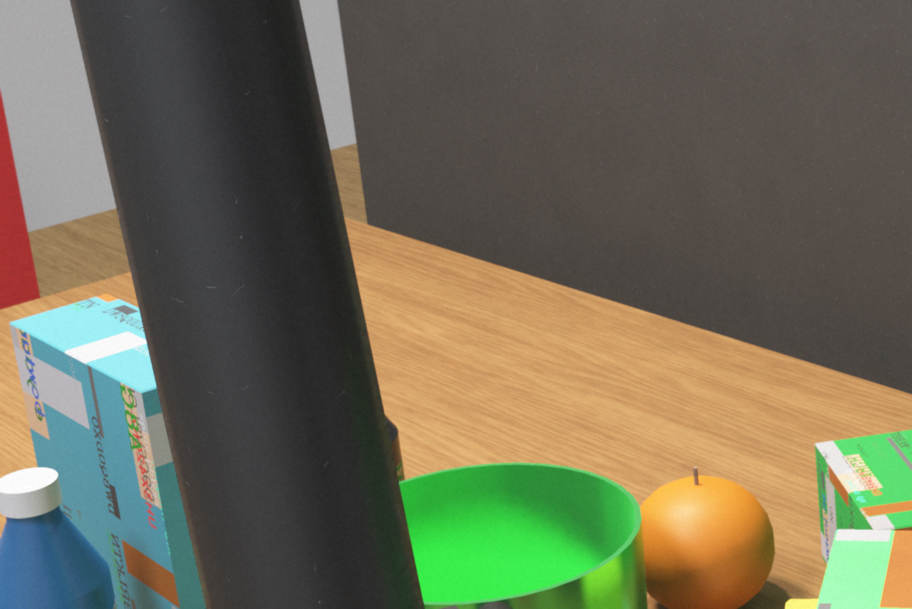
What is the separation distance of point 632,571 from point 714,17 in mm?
640

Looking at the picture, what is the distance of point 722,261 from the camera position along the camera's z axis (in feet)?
5.257

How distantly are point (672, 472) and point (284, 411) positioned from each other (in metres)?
0.732

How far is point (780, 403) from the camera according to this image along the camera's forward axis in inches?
55.39

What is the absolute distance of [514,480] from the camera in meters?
1.119

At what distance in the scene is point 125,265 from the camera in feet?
16.813

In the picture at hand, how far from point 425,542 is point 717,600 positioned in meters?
0.166

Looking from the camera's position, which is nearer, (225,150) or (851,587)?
(225,150)

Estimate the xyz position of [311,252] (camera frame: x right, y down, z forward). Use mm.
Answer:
(-45, -16, 616)

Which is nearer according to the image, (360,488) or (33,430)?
(360,488)

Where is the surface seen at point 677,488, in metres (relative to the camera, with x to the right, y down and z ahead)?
(0.123, 0.102, 1.112)

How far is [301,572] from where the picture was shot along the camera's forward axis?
0.622 meters

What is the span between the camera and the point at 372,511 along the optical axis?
0.632 metres

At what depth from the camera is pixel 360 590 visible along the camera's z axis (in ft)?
2.062

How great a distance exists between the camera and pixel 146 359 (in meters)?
1.006

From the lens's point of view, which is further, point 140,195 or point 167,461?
point 167,461

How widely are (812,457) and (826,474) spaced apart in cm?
18.5

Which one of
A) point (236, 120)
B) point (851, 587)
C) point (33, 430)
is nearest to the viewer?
point (236, 120)

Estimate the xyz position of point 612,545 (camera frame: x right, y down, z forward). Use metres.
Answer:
(0.085, 0.132, 1.089)

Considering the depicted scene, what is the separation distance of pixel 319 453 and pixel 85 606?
0.380 m

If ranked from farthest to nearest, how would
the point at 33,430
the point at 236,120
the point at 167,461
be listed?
1. the point at 33,430
2. the point at 167,461
3. the point at 236,120

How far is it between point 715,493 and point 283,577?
1.702 ft

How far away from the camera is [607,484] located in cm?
107.9
